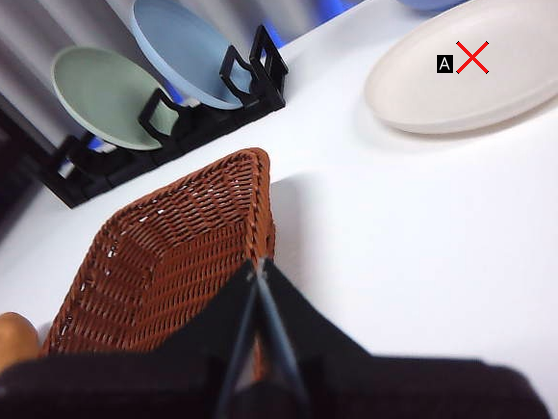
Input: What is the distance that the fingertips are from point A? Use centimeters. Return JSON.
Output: {"result_cm": 39.5}
